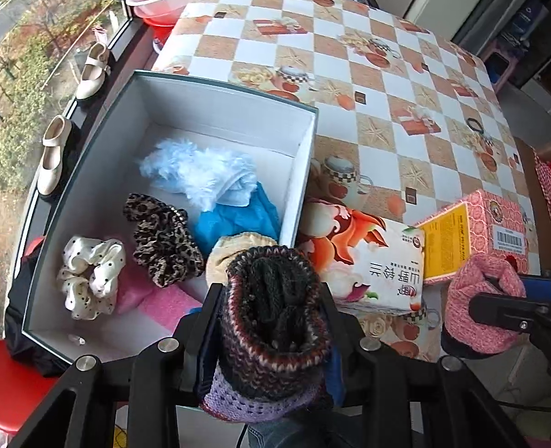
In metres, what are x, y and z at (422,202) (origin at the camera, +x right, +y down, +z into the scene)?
(0.213, -0.030, 0.367)

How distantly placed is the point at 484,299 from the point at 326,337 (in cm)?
10.7

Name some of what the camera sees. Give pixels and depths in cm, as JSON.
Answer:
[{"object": "leopard scrunchie", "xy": [161, 238], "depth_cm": 25.5}, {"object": "checkered table", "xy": [344, 55], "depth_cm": 43.5}, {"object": "pink patterned box", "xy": [485, 234], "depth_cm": 19.5}, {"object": "open grey box", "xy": [225, 96], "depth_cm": 26.8}, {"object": "dark striped knit sock", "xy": [275, 321], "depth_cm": 8.7}, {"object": "orange-and-white carton", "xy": [366, 256], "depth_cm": 25.7}]

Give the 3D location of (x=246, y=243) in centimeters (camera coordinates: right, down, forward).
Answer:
(-2.5, 1.7, 24.3)

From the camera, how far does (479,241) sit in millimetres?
201

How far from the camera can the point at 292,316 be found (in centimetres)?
8.9

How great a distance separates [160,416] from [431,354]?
0.365 metres

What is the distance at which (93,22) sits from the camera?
6.250 feet

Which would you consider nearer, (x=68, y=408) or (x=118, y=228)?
(x=68, y=408)

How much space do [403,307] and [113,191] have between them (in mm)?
340

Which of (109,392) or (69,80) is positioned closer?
(109,392)

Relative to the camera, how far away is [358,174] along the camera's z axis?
1.187 ft

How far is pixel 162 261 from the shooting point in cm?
23.3

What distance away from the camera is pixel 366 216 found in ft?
0.902

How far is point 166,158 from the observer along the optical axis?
0.918 ft

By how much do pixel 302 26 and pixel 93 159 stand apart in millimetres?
446

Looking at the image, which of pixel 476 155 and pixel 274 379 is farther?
pixel 476 155

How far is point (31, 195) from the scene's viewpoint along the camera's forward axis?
601mm
